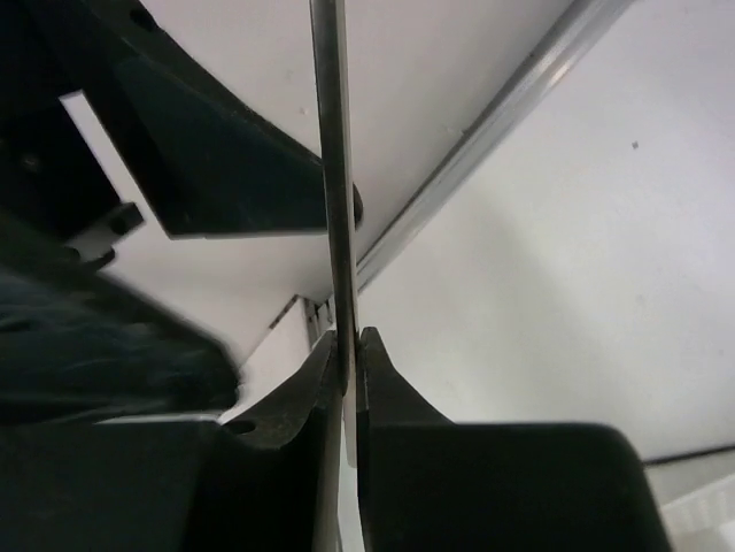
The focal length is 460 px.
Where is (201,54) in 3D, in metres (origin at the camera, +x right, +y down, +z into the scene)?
(-0.187, -0.250, 0.500)

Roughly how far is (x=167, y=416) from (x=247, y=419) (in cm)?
1.6

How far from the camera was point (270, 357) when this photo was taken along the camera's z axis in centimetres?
78.3

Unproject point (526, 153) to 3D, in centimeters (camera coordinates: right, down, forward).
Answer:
(16.4, -13.1, 47.2)

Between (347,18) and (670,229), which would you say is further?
(347,18)

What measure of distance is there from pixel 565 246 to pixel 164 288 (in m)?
0.60

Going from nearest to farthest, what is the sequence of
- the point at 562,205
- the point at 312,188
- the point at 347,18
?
the point at 312,188 < the point at 562,205 < the point at 347,18

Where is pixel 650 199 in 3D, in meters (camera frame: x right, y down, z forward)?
(0.220, -0.062, 0.352)

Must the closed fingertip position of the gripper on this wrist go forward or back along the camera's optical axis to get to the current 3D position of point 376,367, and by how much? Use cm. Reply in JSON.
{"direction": "back", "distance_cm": 4.3}

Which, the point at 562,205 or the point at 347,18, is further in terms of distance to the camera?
the point at 347,18

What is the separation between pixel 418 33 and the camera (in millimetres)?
539

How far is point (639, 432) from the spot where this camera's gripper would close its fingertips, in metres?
0.26

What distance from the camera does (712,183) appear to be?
12.58 inches

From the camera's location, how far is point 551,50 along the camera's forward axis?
1.692ft

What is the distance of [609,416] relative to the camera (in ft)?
1.06

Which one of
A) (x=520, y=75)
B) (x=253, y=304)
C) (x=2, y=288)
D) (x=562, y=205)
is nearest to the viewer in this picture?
(x=2, y=288)

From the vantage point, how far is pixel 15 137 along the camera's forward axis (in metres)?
0.13

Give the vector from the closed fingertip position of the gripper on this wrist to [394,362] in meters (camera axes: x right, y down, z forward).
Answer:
(0.034, 0.077, 0.377)

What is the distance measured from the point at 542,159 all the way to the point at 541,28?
0.23 metres

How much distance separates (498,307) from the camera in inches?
17.10

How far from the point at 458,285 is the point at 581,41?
291 mm

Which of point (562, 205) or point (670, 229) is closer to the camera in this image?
point (670, 229)

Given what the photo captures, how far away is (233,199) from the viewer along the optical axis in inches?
5.33

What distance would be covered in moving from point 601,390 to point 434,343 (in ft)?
0.60

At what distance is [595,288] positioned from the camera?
363 mm

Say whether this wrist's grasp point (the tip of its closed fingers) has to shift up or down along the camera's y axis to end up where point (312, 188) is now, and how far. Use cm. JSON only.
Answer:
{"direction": "up", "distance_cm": 4.4}

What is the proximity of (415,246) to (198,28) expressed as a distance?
1.126ft
